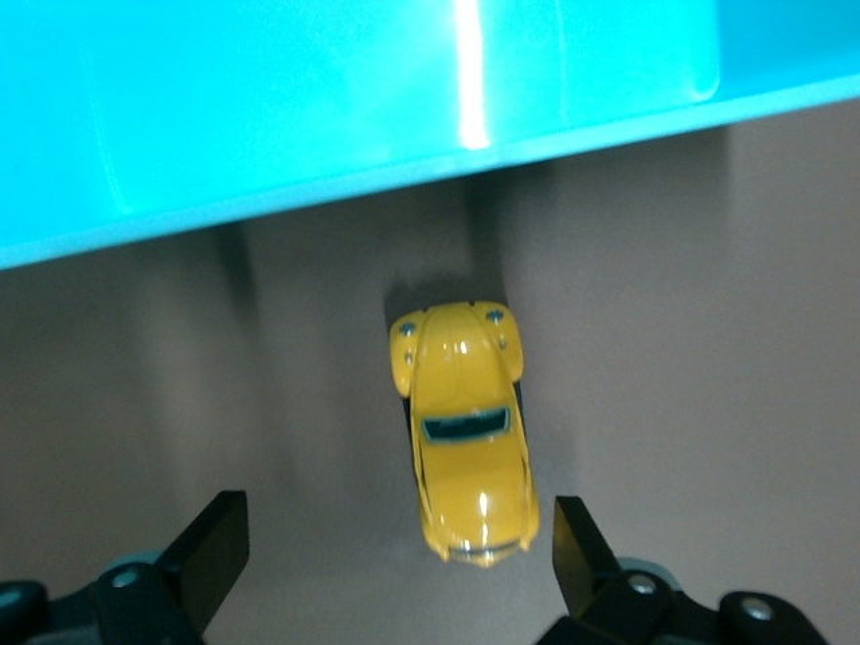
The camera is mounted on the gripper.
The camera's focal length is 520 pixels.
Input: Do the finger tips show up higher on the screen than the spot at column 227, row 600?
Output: Yes.
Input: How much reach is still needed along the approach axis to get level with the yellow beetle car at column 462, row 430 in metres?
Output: 0.017 meters.
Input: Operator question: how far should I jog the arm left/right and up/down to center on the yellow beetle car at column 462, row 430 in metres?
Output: Right 0.020 meters, up 0.026 meters.
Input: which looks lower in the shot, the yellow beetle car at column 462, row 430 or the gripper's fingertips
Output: The gripper's fingertips.
